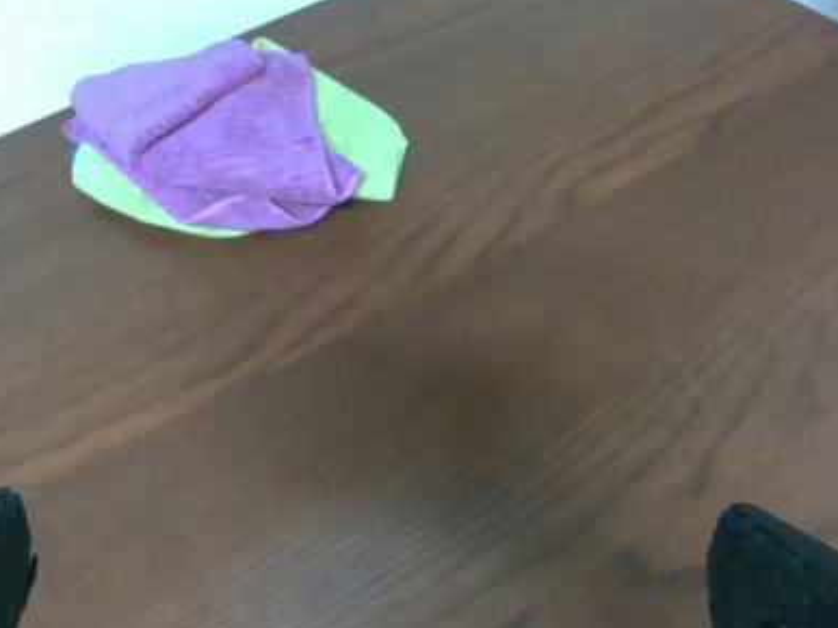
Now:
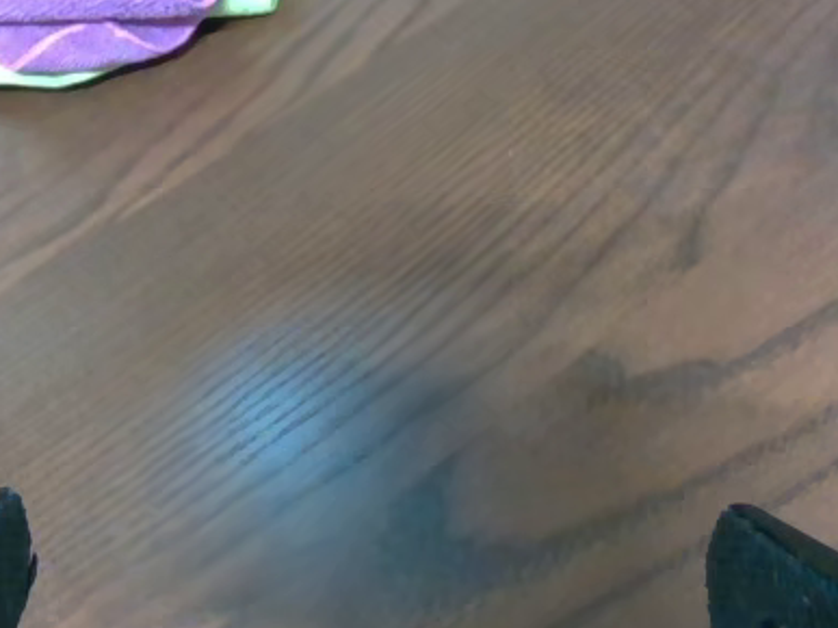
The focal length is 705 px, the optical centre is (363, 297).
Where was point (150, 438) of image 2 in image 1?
[304, 563]
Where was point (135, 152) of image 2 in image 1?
[280, 310]
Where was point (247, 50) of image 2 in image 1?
[370, 233]
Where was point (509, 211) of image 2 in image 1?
[575, 423]
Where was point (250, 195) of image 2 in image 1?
[376, 370]
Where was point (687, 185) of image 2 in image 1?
[705, 426]
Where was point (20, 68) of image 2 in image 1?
[189, 222]
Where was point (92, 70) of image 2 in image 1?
[244, 230]
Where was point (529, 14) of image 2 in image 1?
[597, 250]
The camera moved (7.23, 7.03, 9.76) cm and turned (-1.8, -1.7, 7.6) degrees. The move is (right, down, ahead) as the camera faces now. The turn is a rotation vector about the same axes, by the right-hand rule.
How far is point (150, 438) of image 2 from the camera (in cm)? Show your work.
Match in image 1: (304, 563)
Lens distortion: small
Corrected for the turn = (304, 563) rotated by (1.8, 1.7, -7.6) degrees = (359, 542)
Disparity in x = 359 - 150 = 209 px
Pixels from centre = 359 - 363 = -4 px
Depth = (focal length × move right - pixels from centre × move ahead) / disparity = (705 × 7.23 - (-4) × 9.76) / 209 = (5097.15 - (-39.04)) / 209 = 5136.19 / 209 = 24.6 cm
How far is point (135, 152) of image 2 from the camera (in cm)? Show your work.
Match in image 1: (280, 310)
Lens distortion: small
Corrected for the turn = (280, 310) rotated by (1.8, 1.7, -7.6) degrees = (302, 297)
Disparity in x = 302 - 135 = 167 px
Pixels from centre = 302 - 363 = -61 px
Depth = (focal length × move right - pixels from centre × move ahead) / disparity = (705 × 7.23 - (-61) × 9.76) / 167 = (5097.15 - (-595.36)) / 167 = 5692.51 / 167 = 34.1 cm
